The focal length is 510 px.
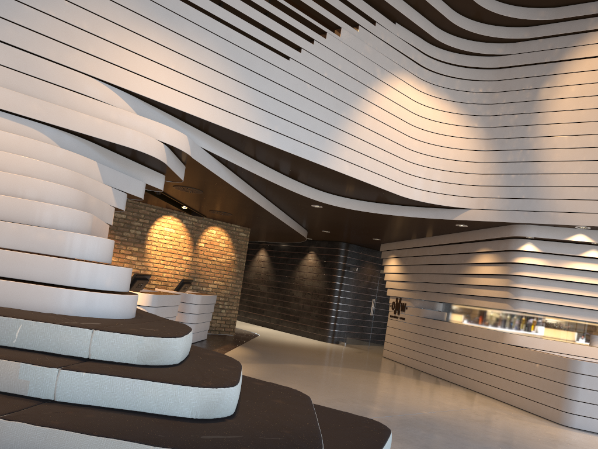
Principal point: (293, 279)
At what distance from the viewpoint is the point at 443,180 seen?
26.0 feet

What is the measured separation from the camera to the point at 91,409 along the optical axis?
251 cm

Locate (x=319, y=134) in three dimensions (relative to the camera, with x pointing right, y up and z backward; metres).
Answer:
(0.34, 1.83, -6.47)

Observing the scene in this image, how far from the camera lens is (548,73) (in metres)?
7.41

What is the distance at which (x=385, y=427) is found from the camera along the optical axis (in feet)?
12.5

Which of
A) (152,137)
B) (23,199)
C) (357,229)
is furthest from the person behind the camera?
(357,229)

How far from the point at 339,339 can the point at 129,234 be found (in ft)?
20.5

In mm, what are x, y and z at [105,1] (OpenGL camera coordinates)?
(-1670, 2487, -4598)

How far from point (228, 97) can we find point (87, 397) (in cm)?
394

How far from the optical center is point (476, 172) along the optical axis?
25.7ft

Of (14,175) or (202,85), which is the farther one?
(202,85)

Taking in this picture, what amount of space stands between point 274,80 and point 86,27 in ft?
7.03

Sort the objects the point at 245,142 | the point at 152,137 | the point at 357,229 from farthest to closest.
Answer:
the point at 357,229 > the point at 245,142 > the point at 152,137

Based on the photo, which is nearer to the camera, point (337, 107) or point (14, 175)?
point (14, 175)

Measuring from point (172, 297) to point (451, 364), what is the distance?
17.1ft

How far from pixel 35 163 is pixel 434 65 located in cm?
612

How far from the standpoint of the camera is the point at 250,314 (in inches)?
632

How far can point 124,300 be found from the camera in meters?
3.45

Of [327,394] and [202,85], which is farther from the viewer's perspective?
[327,394]

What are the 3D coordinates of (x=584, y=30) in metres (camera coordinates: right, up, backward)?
(4.04, 3.45, -7.13)

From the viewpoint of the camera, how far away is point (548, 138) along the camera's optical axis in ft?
24.0

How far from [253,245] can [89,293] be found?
43.4ft

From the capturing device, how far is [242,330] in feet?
44.4
